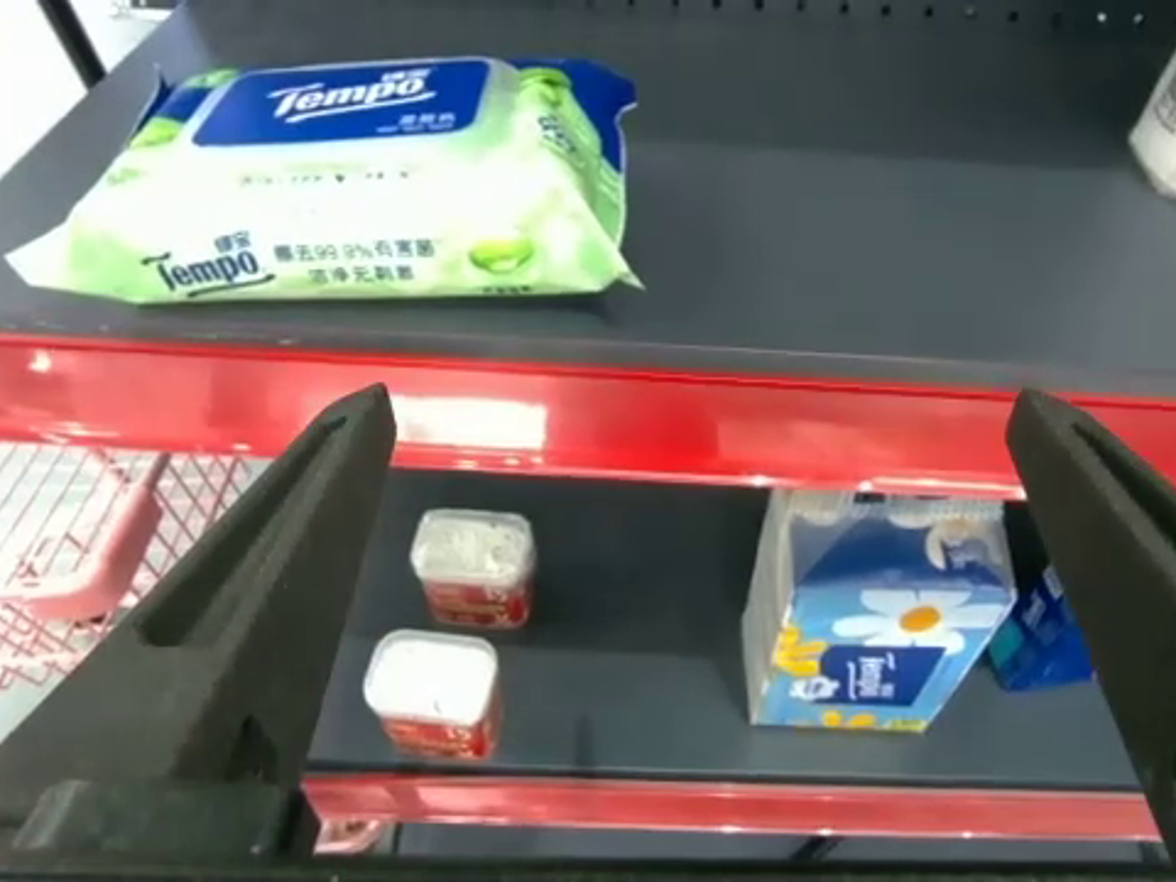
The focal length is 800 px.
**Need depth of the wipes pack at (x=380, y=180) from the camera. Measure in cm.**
Its depth is about 25.6cm.

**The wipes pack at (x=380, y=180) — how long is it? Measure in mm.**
It's 180mm long.

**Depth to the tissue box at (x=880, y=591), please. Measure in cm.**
Roughly 47.8cm.

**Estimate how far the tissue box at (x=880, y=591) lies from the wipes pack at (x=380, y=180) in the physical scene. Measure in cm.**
Close to 36.3cm.

